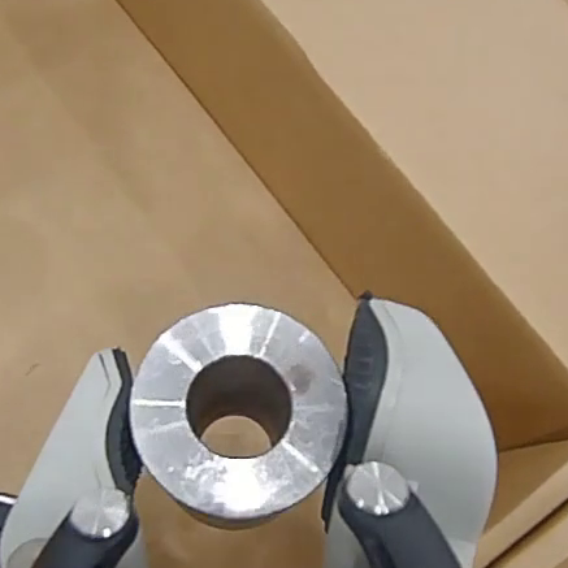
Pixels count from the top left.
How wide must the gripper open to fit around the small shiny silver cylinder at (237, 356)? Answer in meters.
Maybe 0.039 m.
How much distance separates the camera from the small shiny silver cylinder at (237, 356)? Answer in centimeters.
The small shiny silver cylinder at (237, 356) sits about 11.4 cm away.
